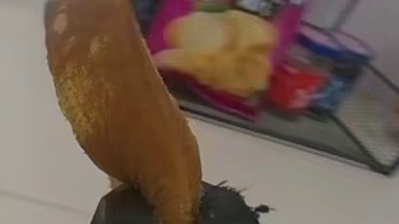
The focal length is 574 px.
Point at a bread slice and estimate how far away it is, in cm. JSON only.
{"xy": [120, 89], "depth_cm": 8.3}
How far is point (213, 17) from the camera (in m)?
0.45
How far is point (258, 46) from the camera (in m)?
0.47
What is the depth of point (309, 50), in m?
0.54
